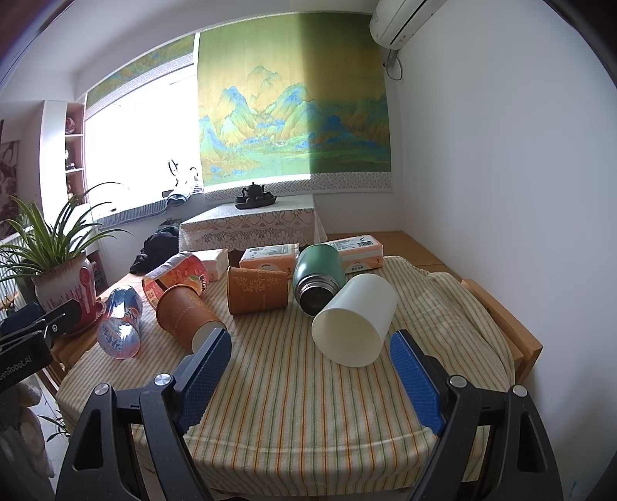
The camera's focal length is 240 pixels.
Checking: how far is the surface at (x=379, y=300) from my camera right now?
24 centimeters
Checking: how far is the surface at (x=338, y=225) from my camera right now?
185 centimeters
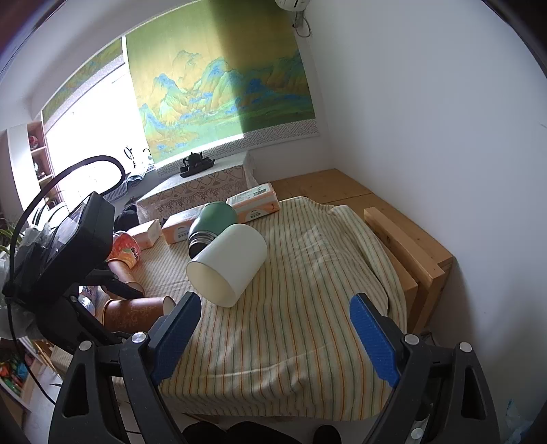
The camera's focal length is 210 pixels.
Checking: how far is the surface at (x=209, y=252) from my camera right now?
24 centimeters
Checking: how far is the surface at (x=255, y=177) from my camera right now?
180 centimeters
